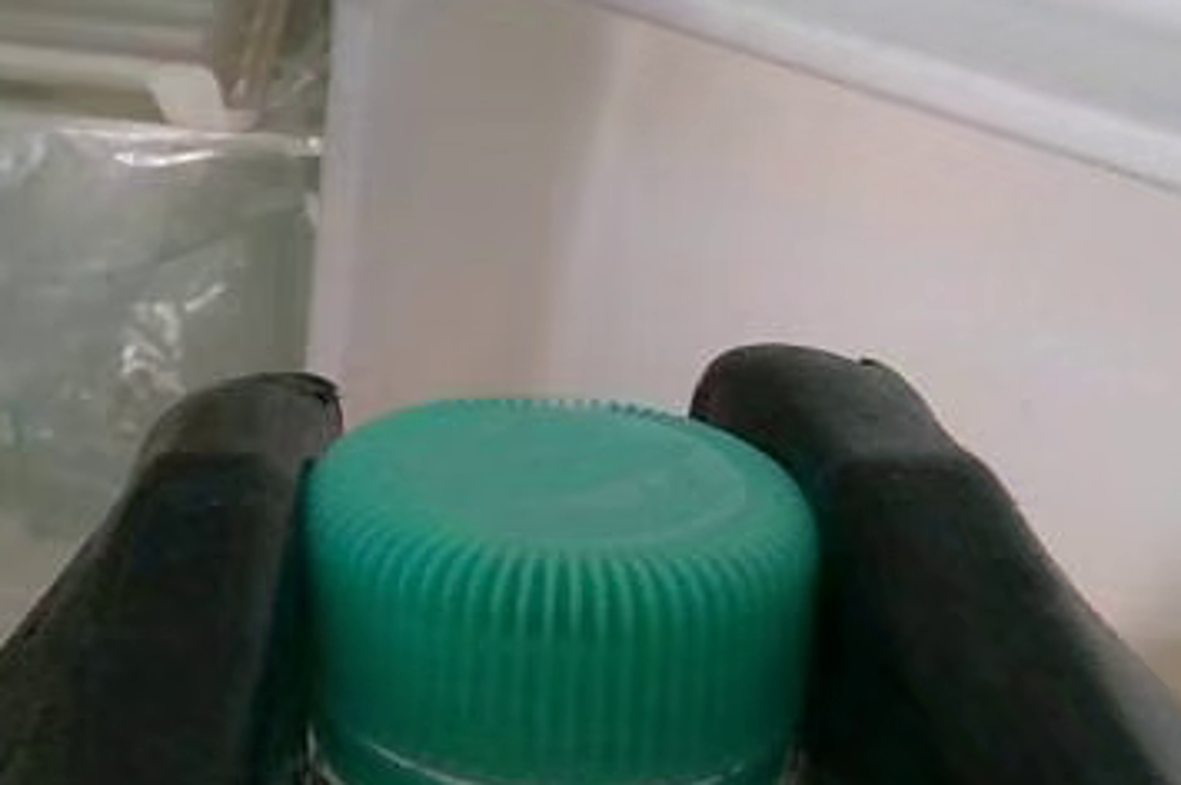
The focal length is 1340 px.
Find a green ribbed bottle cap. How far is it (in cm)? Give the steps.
Position in the image: (563, 587)
Endpoints: (317, 635), (810, 635)
Apparent size = 810 − 317 = 493 px
Actual size ≈ 2.7 cm
Distance from the camera = focal length × actual size ÷ apparent size = 1340 × 2.7 ÷ 493 = 7.3 cm
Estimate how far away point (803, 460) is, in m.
0.080
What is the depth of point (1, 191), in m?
0.563
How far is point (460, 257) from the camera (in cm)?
32.3
